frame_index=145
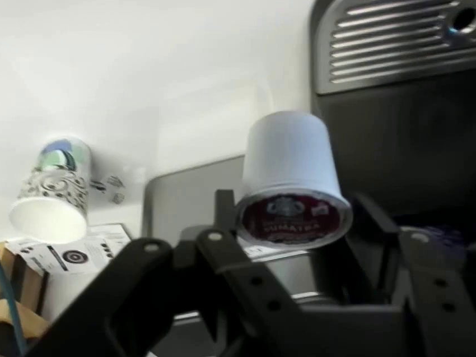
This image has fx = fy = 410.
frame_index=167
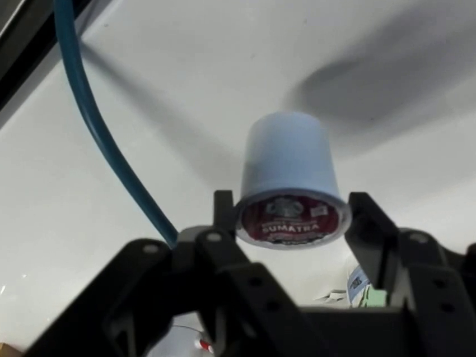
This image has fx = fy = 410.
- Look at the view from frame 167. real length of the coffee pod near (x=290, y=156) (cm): 6.1
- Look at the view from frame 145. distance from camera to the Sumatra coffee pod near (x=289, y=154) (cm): 16.7
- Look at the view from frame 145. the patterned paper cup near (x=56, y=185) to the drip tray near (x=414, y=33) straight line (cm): 40.7
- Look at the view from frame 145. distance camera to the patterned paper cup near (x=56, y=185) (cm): 46.9
